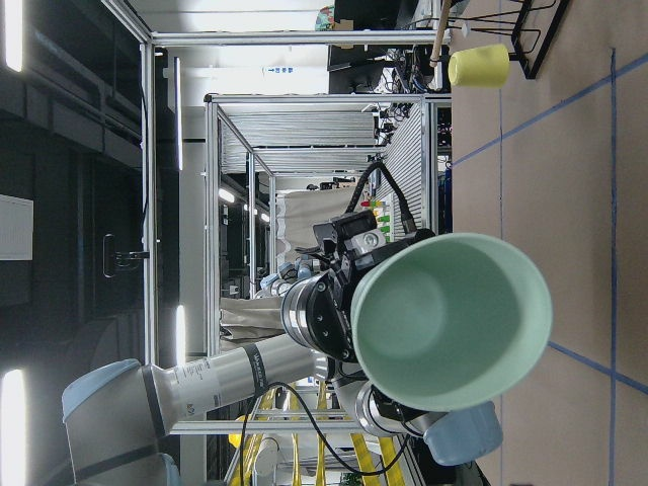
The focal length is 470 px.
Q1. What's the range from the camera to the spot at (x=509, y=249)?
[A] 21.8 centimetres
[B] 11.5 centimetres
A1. A

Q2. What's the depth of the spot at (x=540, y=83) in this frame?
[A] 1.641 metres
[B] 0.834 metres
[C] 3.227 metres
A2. B

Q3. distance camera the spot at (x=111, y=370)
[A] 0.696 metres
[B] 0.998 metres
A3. A

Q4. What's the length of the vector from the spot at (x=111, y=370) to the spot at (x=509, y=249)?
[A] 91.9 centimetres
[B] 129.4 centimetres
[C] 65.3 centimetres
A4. C

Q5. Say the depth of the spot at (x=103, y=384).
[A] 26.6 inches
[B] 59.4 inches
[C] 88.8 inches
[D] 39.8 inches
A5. A

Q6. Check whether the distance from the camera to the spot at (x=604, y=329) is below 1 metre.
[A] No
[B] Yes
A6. B

